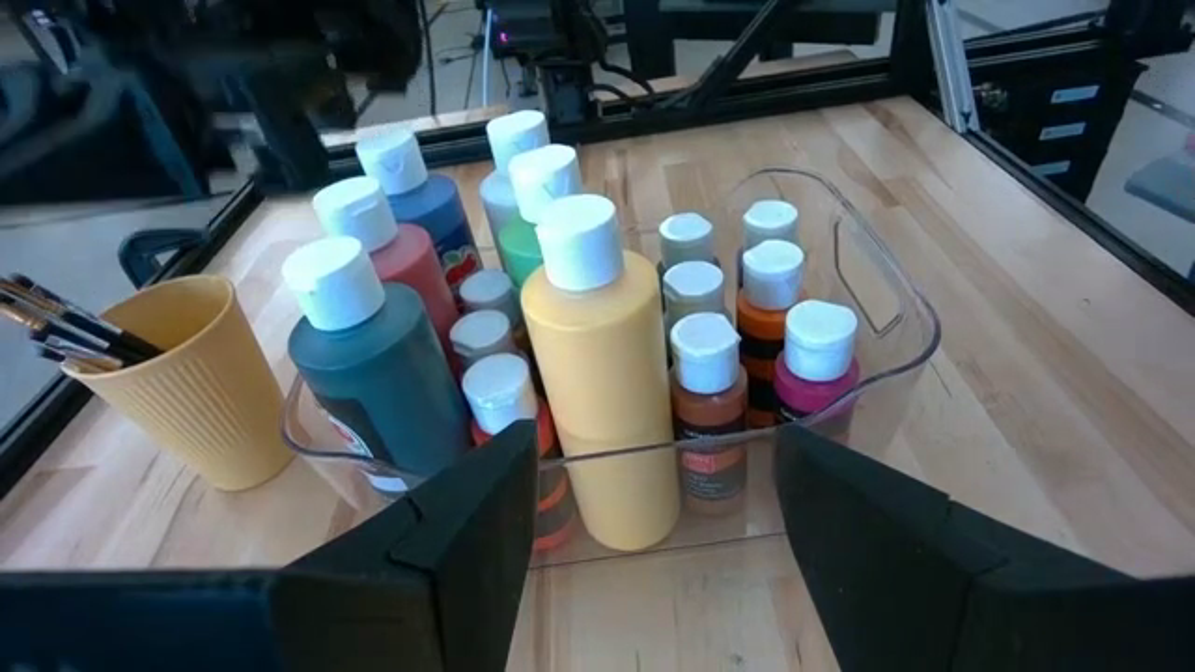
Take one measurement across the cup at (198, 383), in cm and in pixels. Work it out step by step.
Actual span ≈ 7.8 cm
Opposite edges: (155, 440), (247, 322)
Span in the image = sqrt((247 - 155)^2 + (440 - 322)^2) = 150 px
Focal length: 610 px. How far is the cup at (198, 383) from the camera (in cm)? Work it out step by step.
Distance from the camera = focal length * actual span / span in the image = 610 * 7.8 / 150 = 31.7 cm
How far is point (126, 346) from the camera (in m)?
0.31
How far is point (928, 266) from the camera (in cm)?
41.8
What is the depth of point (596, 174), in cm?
60.3
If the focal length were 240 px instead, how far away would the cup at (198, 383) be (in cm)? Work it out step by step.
Distance from the camera = focal length * actual span / span in the image = 240 * 7.8 / 150 = 12.5 cm
